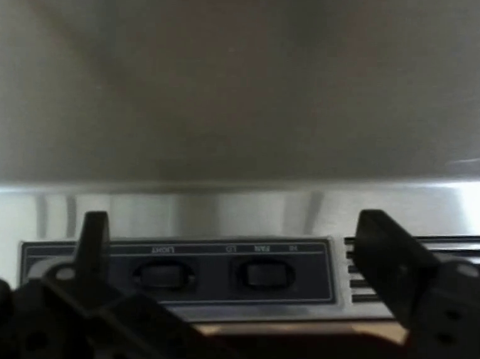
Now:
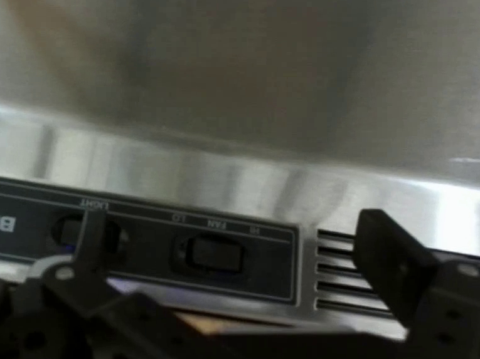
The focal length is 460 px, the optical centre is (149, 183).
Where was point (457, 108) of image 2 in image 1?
[444, 130]
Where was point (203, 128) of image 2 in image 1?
[238, 173]
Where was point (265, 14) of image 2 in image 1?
[278, 97]
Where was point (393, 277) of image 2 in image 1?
on the gripper
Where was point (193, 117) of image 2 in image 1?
[229, 167]
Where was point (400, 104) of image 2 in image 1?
[396, 135]
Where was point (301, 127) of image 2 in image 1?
[318, 161]
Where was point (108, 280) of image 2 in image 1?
[185, 308]
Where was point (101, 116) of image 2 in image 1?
[154, 178]
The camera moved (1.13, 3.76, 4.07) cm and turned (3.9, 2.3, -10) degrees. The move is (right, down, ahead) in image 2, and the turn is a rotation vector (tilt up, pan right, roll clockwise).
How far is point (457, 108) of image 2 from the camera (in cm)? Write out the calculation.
In image 1: (444, 130)
Lens distortion: small
Without the rotation = (444, 130) rotated by (-3.9, -2.3, 10) degrees = (420, 211)
Shift in y = 211 - 108 = 103 px
Pixels from centre = 211 - 183 = 28 px
Depth = (focal length * move down - pixels from centre * move ahead) / shift = (460 * 3.76 - 28 * 4.07) / 103 = (1729.6 - 113.96) / 103 = 1615.64 / 103 = 15.7 cm
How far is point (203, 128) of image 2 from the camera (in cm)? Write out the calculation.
In image 1: (238, 173)
Lens distortion: small
Without the rotation = (238, 173) rotated by (-3.9, -2.3, 10) degrees = (217, 218)
Shift in y = 218 - 128 = 90 px
Pixels from centre = 218 - 183 = 35 px
Depth = (focal length * move down - pixels from centre * move ahead) / shift = (460 * 3.76 - 35 * 4.07) / 90 = (1729.6 - 142.45) / 90 = 1587.15 / 90 = 17.6 cm
